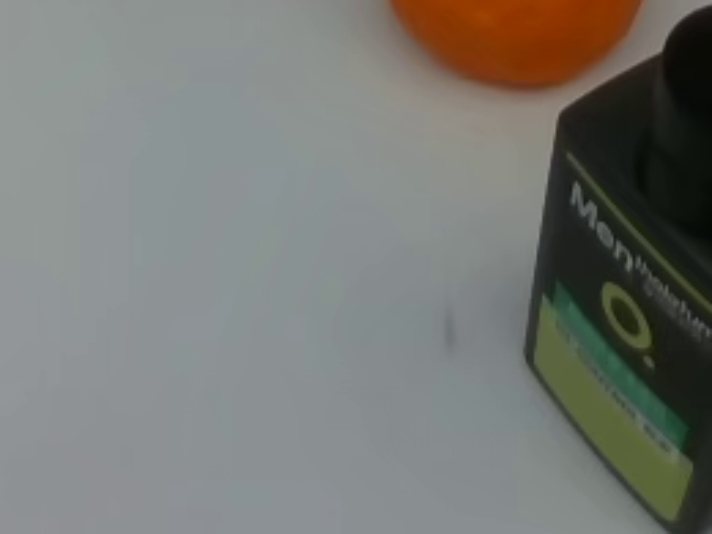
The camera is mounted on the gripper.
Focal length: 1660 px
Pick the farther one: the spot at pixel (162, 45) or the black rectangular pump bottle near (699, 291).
The spot at pixel (162, 45).
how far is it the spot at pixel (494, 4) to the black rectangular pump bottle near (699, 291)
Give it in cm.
14 cm.
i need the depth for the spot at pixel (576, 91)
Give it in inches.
18 in.
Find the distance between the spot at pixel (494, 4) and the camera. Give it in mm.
433 mm.
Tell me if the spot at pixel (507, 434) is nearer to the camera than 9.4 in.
No.
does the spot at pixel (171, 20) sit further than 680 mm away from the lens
No.
